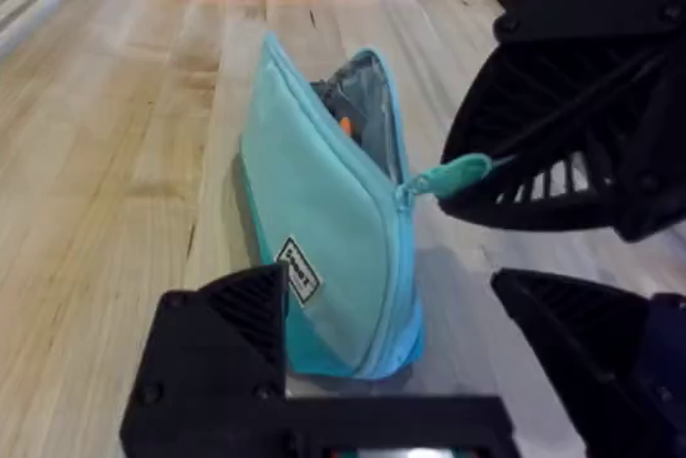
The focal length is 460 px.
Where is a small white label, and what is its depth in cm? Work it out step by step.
Pixel: (305, 280)
Endpoints: (283, 244), (311, 293)
Size in pixels = sqrt((311 - 283)^2 + (293 - 244)^2) = 56 px
Physical size ≈ 3.1 cm
Distance from the camera = focal length * physical size / size in pixels = 460 * 3.1 / 56 = 25.5 cm
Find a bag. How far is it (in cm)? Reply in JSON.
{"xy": [330, 186], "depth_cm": 22.0}
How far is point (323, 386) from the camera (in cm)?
24.1
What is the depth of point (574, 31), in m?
0.154
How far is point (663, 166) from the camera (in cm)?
12.8
